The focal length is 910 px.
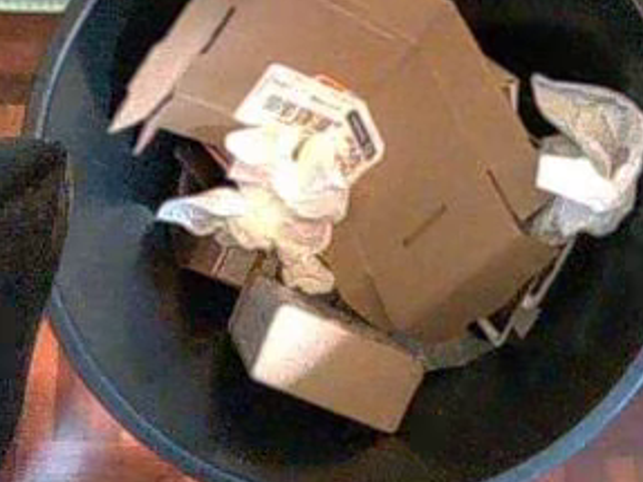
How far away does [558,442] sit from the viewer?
0.407m

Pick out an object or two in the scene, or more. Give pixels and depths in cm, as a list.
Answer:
- round black bin (104, 328): 42.4 cm
- torn cardboard box (375, 128): 50.3 cm
- smaller box (319, 353): 47.0 cm

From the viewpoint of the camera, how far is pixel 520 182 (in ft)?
1.467

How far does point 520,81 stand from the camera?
0.474 m

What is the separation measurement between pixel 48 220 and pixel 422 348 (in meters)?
0.419

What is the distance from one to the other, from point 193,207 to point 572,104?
225mm

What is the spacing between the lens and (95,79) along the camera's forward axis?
16.60 inches

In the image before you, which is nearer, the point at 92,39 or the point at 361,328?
the point at 92,39

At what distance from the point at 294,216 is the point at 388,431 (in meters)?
0.133

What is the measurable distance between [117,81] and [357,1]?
0.129 meters

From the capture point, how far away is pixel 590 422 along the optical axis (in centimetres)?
40.5

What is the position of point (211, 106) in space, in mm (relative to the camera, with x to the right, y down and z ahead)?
(-61, -75, 502)

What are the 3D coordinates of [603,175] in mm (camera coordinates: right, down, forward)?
(127, -29, 400)

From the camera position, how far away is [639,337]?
0.404 meters

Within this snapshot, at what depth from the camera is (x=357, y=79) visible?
491 mm

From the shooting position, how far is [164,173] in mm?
533
